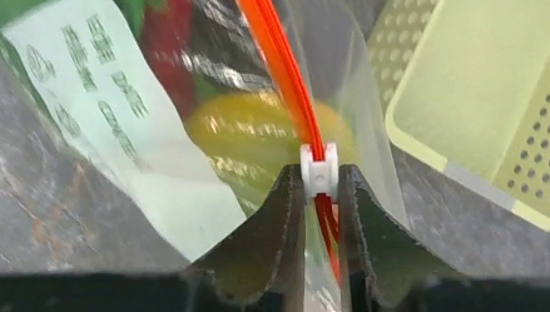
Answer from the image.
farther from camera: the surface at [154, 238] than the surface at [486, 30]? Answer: No.
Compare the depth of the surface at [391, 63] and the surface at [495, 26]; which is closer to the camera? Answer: The surface at [391, 63], it seems.
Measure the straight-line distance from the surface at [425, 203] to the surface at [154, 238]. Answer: ~0.233 meters
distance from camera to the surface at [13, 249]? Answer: Its depth is about 0.355 meters.
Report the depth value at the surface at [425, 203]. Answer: It's 0.475 meters away.
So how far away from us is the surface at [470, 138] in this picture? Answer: 0.478 meters.
